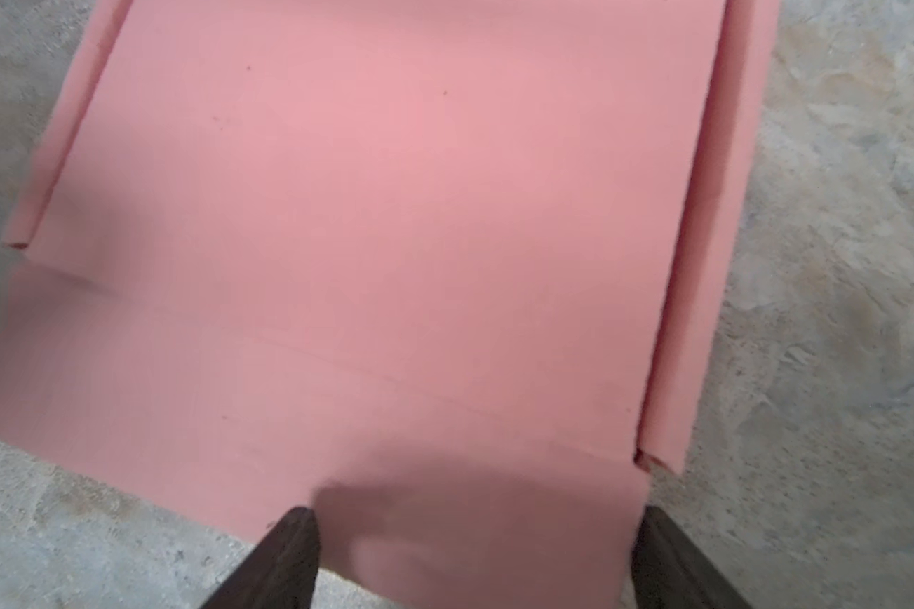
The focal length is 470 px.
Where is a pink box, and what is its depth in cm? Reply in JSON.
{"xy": [375, 218], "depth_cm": 10.2}
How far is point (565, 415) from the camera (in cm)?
8.9
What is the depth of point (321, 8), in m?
0.11
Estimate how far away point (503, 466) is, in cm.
8.9
